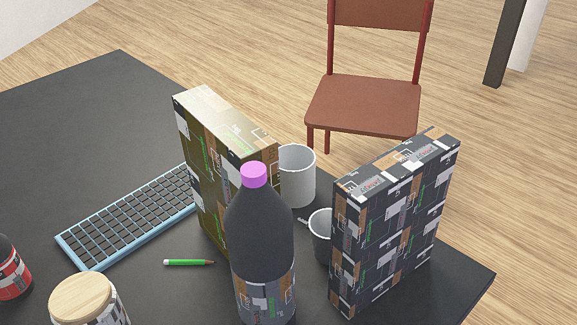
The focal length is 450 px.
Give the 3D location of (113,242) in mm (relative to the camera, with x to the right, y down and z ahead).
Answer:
(-319, 145, 826)

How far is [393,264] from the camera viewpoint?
70.8cm

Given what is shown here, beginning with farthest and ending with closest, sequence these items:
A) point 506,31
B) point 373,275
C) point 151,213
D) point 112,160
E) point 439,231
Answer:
1. point 506,31
2. point 439,231
3. point 112,160
4. point 151,213
5. point 373,275

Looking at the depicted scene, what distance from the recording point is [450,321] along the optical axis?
27.77 inches

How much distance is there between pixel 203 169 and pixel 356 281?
0.942ft

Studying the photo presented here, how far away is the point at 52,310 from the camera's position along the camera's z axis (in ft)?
1.993

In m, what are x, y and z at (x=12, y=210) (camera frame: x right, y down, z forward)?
(-0.560, 0.097, 0.920)

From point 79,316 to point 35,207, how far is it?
42.1 centimetres

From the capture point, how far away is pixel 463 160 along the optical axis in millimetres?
2289

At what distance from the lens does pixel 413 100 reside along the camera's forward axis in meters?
1.876

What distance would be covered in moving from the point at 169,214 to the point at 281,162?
0.243 metres

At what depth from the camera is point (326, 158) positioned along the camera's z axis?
2326 millimetres

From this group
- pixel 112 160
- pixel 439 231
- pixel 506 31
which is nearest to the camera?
pixel 112 160

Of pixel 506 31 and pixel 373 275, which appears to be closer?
pixel 373 275

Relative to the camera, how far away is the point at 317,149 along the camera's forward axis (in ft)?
7.826

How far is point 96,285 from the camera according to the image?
0.636 meters

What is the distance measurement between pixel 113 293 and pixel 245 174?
0.296 m

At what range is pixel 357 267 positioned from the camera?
63.2cm

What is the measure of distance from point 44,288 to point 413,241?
62.2 centimetres

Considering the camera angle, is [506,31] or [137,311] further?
[506,31]

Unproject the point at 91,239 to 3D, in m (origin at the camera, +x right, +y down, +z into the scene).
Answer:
(-0.363, 0.142, 0.836)

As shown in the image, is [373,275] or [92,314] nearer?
[92,314]

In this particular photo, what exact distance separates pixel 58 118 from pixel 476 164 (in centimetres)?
188.2
